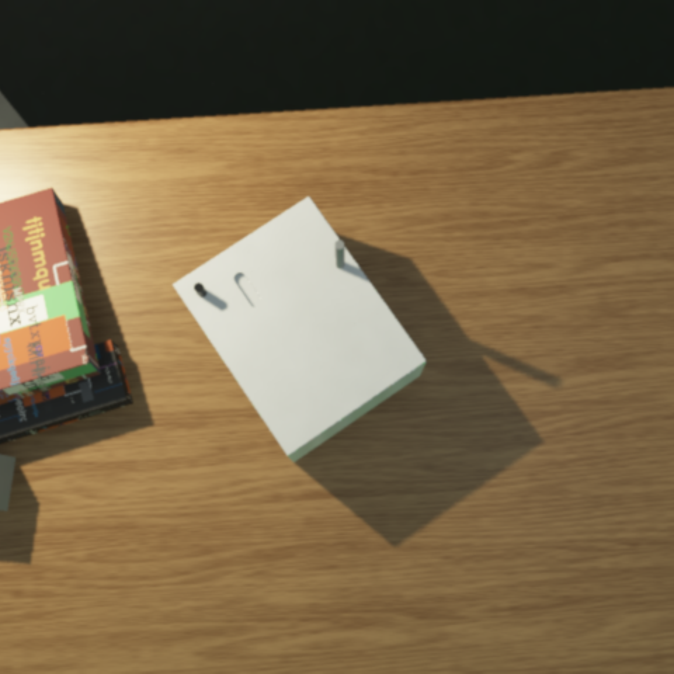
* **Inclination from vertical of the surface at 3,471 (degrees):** 0
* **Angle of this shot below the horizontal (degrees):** 79
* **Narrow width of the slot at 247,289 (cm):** 0.9
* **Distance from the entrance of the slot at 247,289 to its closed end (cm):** 0.3
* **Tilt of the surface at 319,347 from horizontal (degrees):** 0
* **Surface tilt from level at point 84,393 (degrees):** 0
